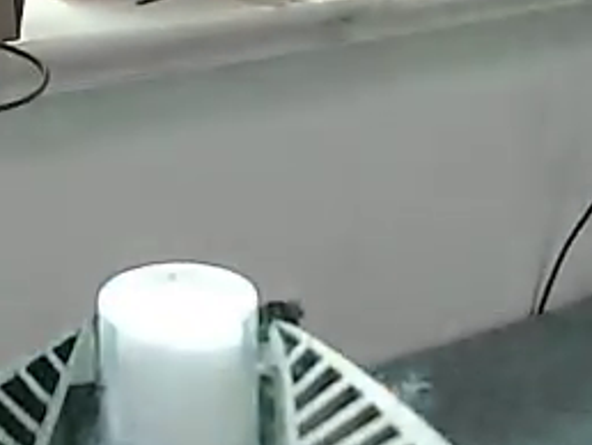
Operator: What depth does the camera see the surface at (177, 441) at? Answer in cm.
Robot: It's roughly 12.7 cm from the lens.
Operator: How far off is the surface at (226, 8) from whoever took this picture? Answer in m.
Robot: Looks like 0.512 m.
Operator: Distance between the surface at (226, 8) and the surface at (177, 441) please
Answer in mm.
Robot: ~408 mm
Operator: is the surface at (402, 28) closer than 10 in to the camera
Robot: nope
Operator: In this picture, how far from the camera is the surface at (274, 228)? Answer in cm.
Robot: The camera is 60.4 cm from the surface at (274, 228).
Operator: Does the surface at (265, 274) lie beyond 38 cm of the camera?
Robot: yep
